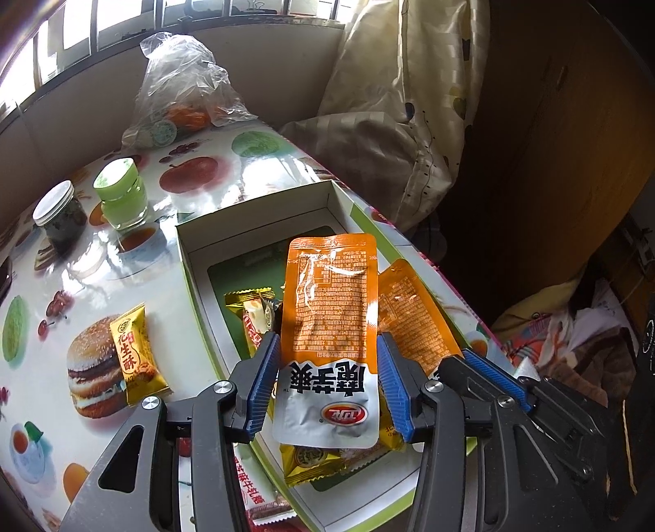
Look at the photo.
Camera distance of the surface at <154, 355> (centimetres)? 14.8 cm
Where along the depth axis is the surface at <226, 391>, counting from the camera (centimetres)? 7.3 cm
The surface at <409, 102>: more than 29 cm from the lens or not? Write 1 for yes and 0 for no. 1
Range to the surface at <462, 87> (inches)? 14.2 in
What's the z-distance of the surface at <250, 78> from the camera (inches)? 16.2 in
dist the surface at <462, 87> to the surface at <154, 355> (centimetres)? 65.1 cm
